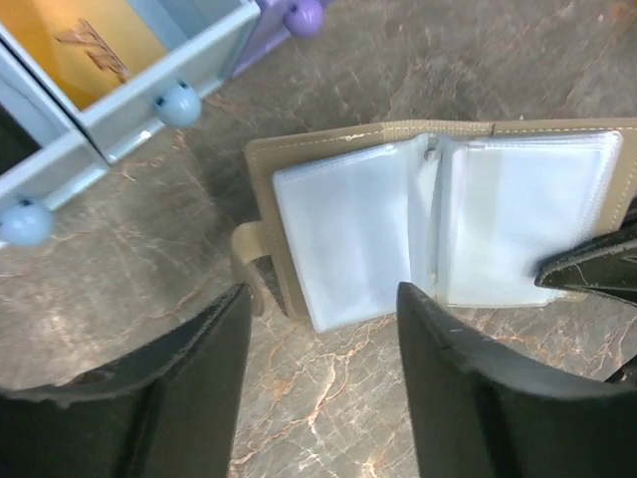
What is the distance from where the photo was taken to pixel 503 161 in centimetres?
16.8

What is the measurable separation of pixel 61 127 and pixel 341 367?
0.184 m

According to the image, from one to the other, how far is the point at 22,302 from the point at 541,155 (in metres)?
0.230

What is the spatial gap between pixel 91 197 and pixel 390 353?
18.5 cm

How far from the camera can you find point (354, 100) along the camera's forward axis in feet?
0.834

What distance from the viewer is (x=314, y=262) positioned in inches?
7.49

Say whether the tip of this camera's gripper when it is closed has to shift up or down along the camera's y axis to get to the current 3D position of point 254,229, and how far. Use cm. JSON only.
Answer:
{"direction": "up", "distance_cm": 2.3}

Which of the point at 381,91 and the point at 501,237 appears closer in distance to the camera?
the point at 501,237

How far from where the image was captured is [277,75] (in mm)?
237

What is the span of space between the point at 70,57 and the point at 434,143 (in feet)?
0.543

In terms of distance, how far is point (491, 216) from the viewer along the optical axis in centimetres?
18.6

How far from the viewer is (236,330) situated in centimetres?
12.4

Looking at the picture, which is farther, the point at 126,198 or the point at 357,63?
the point at 357,63

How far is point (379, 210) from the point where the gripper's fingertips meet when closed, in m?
0.051

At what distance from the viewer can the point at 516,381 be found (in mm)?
67

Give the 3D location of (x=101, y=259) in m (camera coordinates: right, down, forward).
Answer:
(-0.103, 0.010, 0.206)

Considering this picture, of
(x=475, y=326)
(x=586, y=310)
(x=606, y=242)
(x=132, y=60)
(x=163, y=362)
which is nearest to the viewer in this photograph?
(x=163, y=362)

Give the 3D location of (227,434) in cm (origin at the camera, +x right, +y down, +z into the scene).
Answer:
(-2.4, 5.2, 11.3)

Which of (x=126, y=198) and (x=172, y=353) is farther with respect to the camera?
(x=126, y=198)

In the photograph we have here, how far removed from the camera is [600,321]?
330 millimetres

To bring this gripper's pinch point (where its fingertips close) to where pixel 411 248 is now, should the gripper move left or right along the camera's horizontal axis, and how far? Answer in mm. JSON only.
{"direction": "right", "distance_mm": 41}

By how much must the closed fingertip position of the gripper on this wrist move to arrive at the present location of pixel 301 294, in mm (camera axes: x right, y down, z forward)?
(-10, 7, 56)

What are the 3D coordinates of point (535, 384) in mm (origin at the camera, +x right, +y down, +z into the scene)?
(33, 22, 64)

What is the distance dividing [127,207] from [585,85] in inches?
13.27

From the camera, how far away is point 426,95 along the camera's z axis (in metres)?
0.272

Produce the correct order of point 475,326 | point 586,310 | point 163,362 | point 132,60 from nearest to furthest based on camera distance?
1. point 163,362
2. point 132,60
3. point 475,326
4. point 586,310

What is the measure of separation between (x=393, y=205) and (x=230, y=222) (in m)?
0.091
